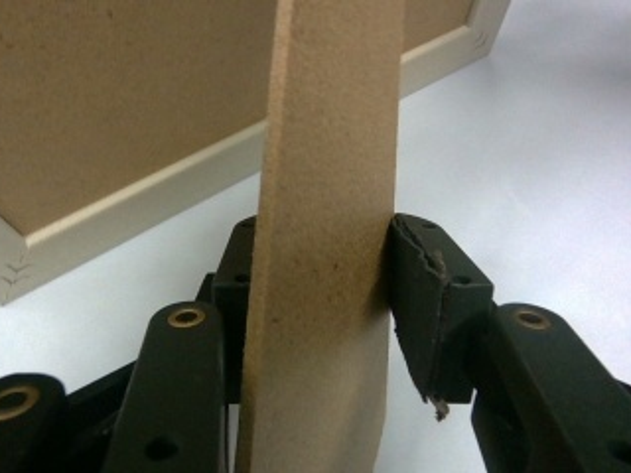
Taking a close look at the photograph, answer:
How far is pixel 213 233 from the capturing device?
0.17 metres

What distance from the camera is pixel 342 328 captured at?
0.08 meters

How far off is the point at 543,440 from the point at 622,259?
0.471 feet

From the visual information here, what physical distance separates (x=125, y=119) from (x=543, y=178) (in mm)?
165

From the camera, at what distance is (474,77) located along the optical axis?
219 mm

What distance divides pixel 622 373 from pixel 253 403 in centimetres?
13.8

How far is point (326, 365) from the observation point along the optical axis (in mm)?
74

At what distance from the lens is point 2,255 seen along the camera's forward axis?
13.6 cm

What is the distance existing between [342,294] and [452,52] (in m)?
0.17

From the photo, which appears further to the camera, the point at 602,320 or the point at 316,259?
the point at 602,320

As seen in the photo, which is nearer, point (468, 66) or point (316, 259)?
point (316, 259)

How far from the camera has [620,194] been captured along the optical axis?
18.0cm

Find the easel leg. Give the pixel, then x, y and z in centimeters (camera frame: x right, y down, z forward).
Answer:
(330, 178), at (0.2, -1.0, 7.2)

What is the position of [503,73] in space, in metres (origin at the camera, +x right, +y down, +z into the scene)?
(0.095, -0.082, 0.220)

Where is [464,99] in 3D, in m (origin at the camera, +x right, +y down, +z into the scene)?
(0.072, -0.066, 0.211)

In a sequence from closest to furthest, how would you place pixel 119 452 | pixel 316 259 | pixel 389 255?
pixel 119 452, pixel 316 259, pixel 389 255

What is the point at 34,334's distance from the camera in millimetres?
148

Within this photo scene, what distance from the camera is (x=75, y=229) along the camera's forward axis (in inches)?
5.83
